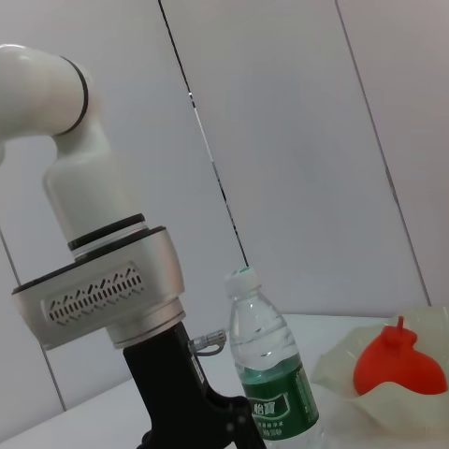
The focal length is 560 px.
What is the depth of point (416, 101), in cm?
69.1
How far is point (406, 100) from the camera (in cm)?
70.3
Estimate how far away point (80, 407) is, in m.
0.895
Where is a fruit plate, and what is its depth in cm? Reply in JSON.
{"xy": [402, 411], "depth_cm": 47.0}
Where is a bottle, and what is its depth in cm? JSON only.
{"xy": [265, 351], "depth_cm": 50.1}
